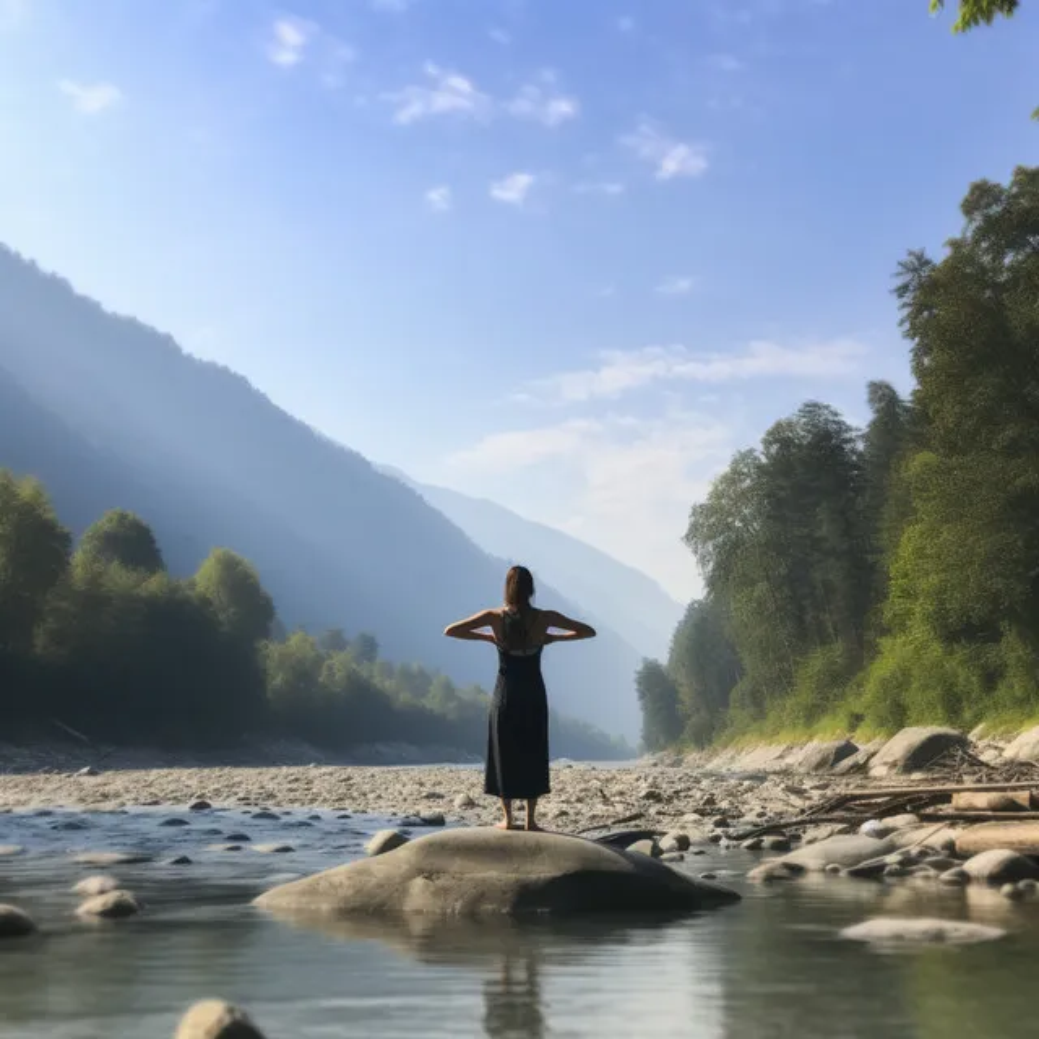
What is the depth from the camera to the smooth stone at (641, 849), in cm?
1159.4
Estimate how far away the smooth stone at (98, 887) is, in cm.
892.2
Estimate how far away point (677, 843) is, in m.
12.594
